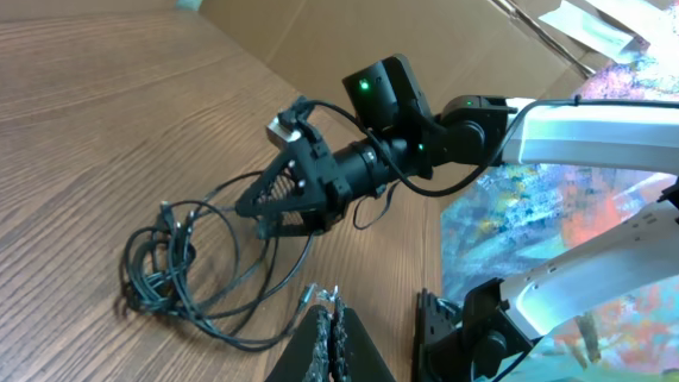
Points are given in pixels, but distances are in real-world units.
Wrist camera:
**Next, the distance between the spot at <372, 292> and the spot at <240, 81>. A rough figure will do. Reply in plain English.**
It comes to 516 millimeters.

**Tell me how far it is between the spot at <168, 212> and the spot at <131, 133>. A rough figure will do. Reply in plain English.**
Roughly 151 millimeters.

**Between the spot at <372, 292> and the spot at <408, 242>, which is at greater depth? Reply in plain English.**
I think the spot at <408, 242>.

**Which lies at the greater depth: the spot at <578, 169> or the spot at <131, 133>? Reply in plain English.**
The spot at <578, 169> is deeper.

